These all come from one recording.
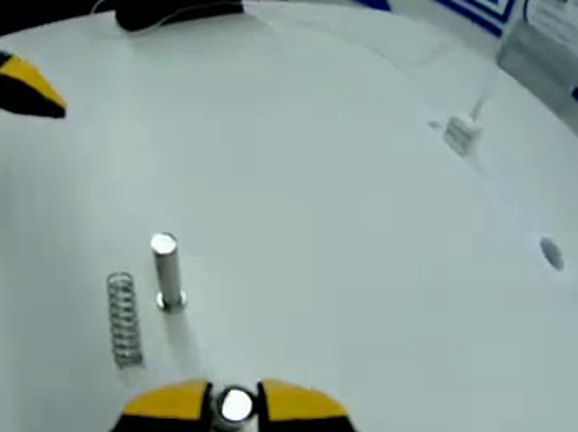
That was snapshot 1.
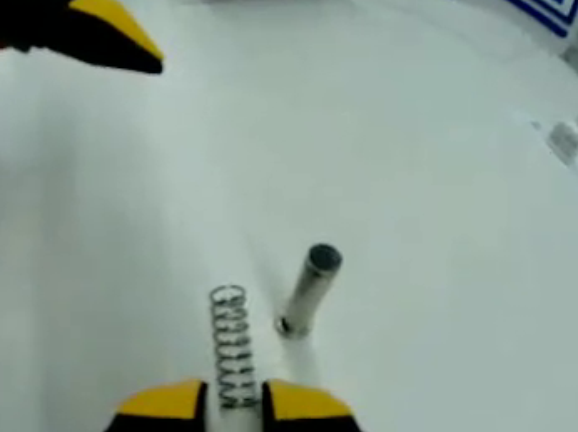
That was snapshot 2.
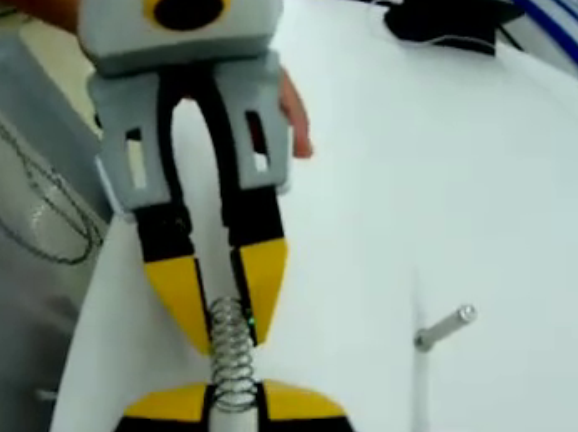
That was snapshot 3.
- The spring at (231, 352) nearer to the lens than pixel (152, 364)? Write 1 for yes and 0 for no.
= 1
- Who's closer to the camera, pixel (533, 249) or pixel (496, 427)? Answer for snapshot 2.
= pixel (496, 427)
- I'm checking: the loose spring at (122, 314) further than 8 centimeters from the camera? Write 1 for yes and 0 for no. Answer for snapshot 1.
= 1
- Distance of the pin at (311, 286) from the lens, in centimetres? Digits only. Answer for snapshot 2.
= 11.2
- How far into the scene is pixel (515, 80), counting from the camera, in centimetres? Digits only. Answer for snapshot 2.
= 40.4
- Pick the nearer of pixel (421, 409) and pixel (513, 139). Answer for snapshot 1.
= pixel (421, 409)
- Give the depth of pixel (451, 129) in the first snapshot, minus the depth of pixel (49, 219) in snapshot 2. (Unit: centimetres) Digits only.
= 19.9
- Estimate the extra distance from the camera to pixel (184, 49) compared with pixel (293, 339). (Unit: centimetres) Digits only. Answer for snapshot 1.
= 22.5
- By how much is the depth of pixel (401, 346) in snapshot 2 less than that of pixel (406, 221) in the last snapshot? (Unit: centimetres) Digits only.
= 13.0
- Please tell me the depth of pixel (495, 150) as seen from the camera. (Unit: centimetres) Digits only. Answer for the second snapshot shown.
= 27.0
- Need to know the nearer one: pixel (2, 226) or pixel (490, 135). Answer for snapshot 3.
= pixel (2, 226)
